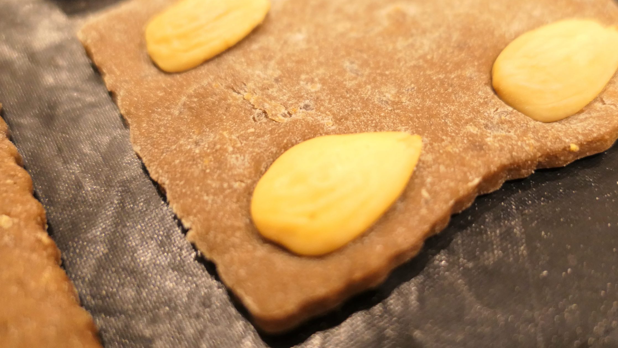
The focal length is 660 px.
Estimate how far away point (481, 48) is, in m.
0.090
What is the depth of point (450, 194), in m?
0.077
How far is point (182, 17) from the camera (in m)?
0.090
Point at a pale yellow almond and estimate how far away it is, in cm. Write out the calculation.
Location: (333, 188)
Edge pixels: (256, 227), (422, 143)
Apparent size = sqrt((422 - 256)^2 + (227 - 143)^2) = 186 px
Real size ≈ 2.1 cm
Depth = focal length * real size / apparent size = 660 * 2.1 / 186 = 7.5 cm
